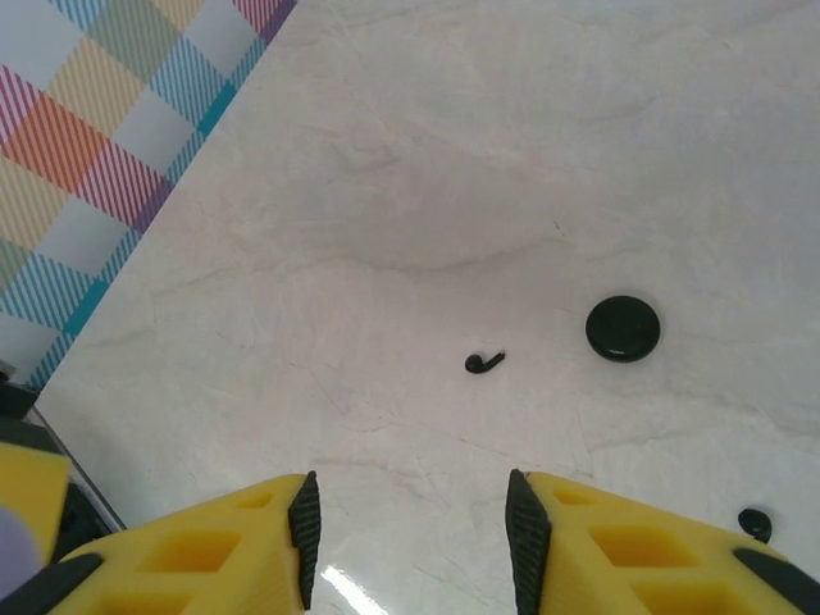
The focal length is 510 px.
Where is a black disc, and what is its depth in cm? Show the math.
Position in the image: (623, 328)
Endpoints: (623, 295), (623, 361)
Size in the image = 361 − 295 = 66 px
Actual size ≈ 4.8 cm
Distance from the camera = focal length × actual size ÷ size in the image = 510 × 4.8 ÷ 66 = 37.1 cm
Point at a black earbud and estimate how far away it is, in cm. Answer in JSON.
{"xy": [481, 365], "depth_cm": 40.2}
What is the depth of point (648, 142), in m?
0.415
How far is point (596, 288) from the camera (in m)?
0.390
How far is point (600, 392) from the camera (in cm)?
36.2
